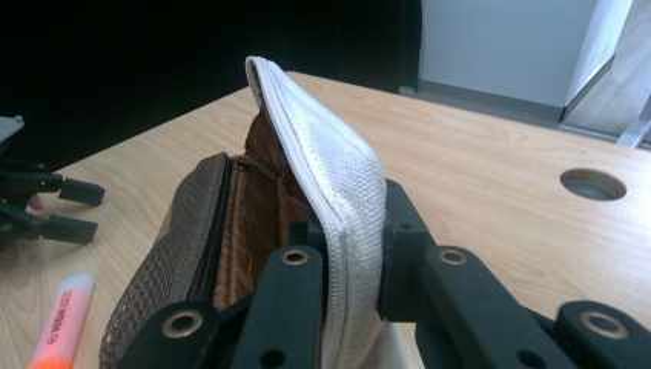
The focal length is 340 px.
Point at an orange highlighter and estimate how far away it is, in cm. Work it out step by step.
Location: (63, 325)
Edge pixels: (49, 316), (81, 328)
Size in pixels = √((81 - 49)² + (328 - 316)²) = 34 px
True size ≈ 2.6 cm
Distance = focal length × true size / size in pixels = 340 × 2.6 / 34 = 26.0 cm
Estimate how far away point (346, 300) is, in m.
0.078
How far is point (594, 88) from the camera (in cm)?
174.9
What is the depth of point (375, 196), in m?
0.087
